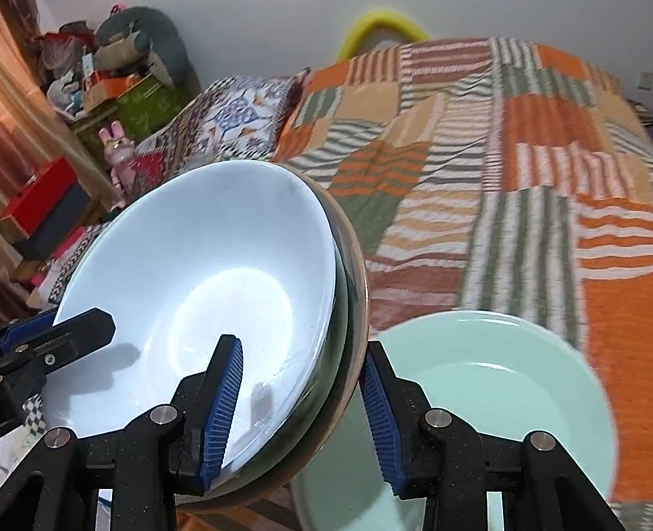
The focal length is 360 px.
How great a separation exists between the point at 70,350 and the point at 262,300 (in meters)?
0.089

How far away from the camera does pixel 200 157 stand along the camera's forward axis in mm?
724

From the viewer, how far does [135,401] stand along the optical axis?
145 millimetres

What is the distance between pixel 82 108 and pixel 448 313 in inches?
65.82

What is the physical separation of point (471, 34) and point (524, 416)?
145.2cm

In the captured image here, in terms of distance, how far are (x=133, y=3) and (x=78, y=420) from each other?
1.842 metres

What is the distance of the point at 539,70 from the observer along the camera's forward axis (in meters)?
0.508

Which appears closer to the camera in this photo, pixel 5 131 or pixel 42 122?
pixel 5 131

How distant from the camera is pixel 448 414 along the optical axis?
7.8 centimetres

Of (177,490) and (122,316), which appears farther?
(122,316)

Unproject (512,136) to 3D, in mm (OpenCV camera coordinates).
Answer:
(236, -159, 391)

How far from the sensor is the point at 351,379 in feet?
0.347

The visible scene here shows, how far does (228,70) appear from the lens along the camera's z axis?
1.451 m

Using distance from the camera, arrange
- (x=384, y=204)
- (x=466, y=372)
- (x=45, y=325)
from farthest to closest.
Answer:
(x=384, y=204) → (x=466, y=372) → (x=45, y=325)

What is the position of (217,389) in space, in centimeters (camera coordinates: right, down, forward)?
(-2.8, 3.2, 8.7)

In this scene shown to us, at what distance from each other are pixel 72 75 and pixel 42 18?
534 mm

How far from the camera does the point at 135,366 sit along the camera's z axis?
0.155m

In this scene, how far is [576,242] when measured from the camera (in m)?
0.264

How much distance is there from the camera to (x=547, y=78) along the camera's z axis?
483mm

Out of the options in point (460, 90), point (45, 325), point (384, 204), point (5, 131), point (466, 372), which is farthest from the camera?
point (5, 131)

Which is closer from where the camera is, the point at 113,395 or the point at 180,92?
the point at 113,395

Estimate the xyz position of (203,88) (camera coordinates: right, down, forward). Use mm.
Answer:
(-588, -868, 1540)
